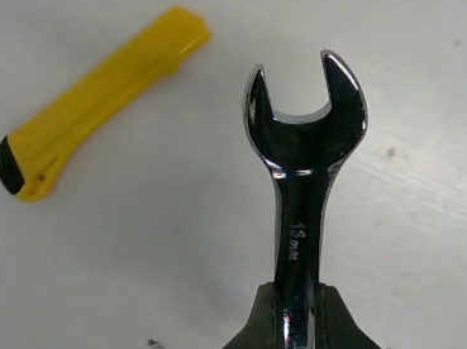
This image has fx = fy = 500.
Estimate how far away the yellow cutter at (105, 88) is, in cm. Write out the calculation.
Physical span ≈ 12.4 cm
Endpoints: (5, 187), (187, 10)
Span in pixels = √((187 - 5)² + (187 - 10)²) = 254 px
Depth = focal length × physical span / span in pixels = 500 × 12.4 / 254 = 24.4 cm
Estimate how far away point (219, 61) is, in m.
0.244
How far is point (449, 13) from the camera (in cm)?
24.4
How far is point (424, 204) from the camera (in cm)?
26.4
